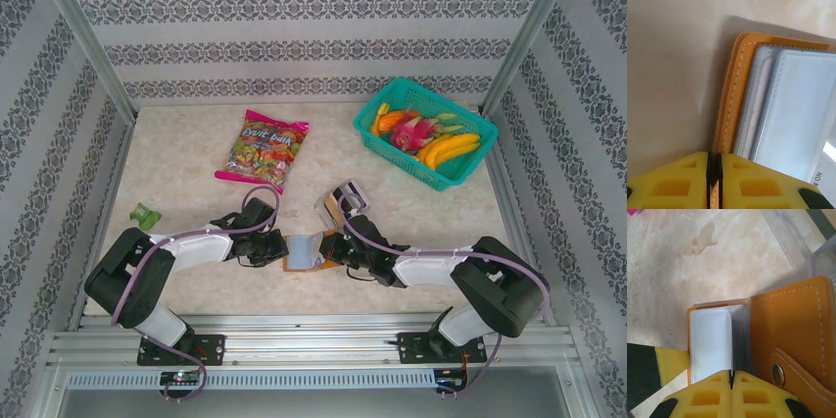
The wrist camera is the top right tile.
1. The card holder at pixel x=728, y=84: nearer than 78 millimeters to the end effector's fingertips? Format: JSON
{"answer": true}
